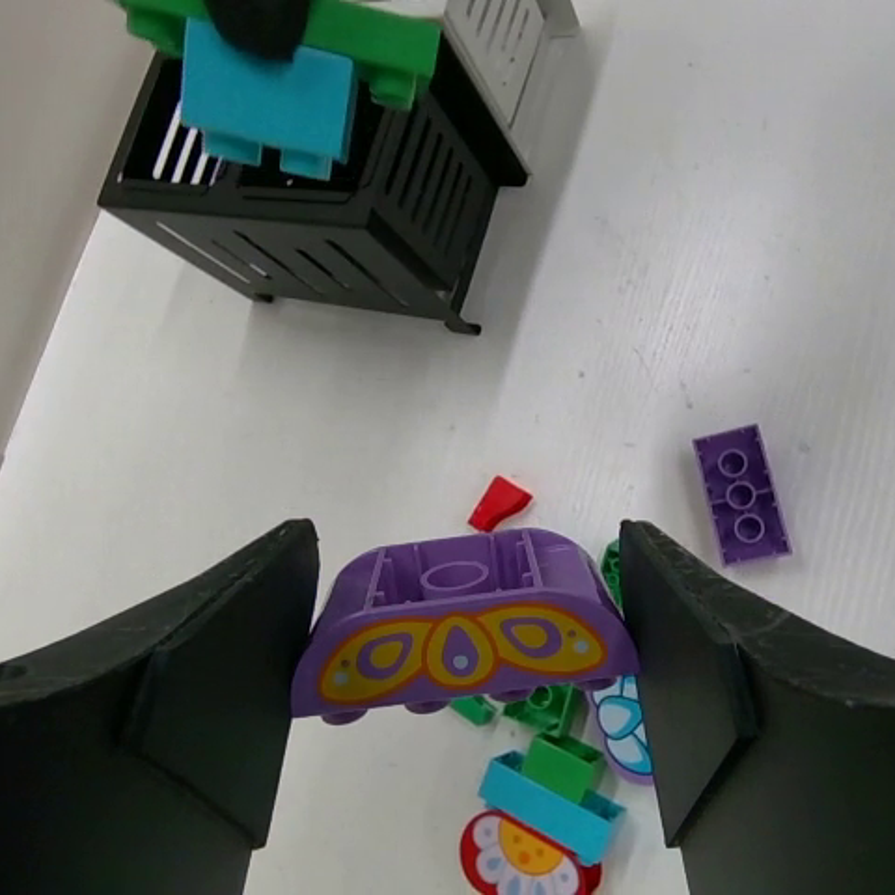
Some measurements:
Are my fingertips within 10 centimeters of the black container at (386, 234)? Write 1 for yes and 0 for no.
0
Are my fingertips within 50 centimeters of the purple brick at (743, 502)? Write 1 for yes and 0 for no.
1
